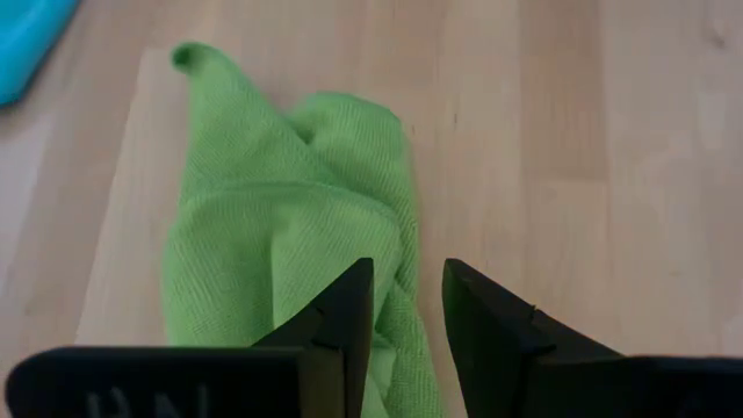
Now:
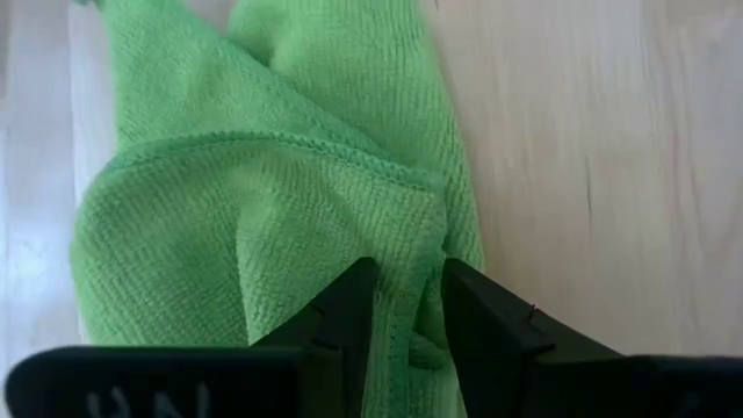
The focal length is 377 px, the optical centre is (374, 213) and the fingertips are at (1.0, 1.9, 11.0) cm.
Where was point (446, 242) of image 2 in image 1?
[397, 273]
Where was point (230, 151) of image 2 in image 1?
[277, 192]
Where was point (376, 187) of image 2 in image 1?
[370, 221]
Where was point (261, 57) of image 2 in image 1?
[305, 138]
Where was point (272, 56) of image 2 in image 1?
[312, 139]
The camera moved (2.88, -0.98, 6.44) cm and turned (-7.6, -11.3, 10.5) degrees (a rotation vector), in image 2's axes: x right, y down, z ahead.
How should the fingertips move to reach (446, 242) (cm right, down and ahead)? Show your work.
Same point in image 1: (397, 273)
Lens distortion: small
With the camera's turn undone = (397, 273) rotated by (7.6, 11.3, -10.5) degrees = (479, 212)
Disparity in x = 479 - 446 = 33 px
Pixels from centre = 479 - 374 = 105 px
Depth = (focal length * move right - pixels from centre * move ahead) / disparity = (377 * 2.88 - 105 * 6.44) / 33 = (1085.76 - 676.2) / 33 = 409.56 / 33 = 12.4 cm
Right of the camera = (x - centre x) * depth / focal length = (446 - 374) * 12.4 / 377 = 2.4 cm
Down from the camera = (y - centre y) * depth / focal length = (242 - 213) * 12.4 / 377 = 1.0 cm
Offset = (right, down, depth) - fingertips = (2.4, 1.0, 12.4) - (1.0, 1.9, 11.0) = (1.4, -0.9, 1.4) cm
Would the fingertips close on that exact spot? no
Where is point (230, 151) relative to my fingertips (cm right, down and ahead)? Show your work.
Same point in image 1: (277, 192)
Lens distortion: small
With the camera's turn undone = (277, 192) rotated by (7.6, 11.3, -10.5) degrees = (346, 154)
Disparity in x = 346 - 230 = 116 px
Pixels from centre = 346 - 374 = -28 px
Depth = (focal length * move right - pixels from centre * move ahead) / disparity = (377 * 2.88 - (-28) * 6.44) / 116 = (1085.76 - (-180.32)) / 116 = 1266.08 / 116 = 10.9 cm
Right of the camera = (x - centre x) * depth / focal length = (230 - 374) * 10.9 / 377 = -4.2 cm
Down from the camera = (y - centre y) * depth / focal length = (151 - 213) * 10.9 / 377 = -1.8 cm
Offset = (right, down, depth) - fingertips = (-4.2, -1.8, 10.9) - (1.0, 1.9, 11.0) = (-5.2, -3.7, -0.1) cm
Would the fingertips close on that exact spot? no
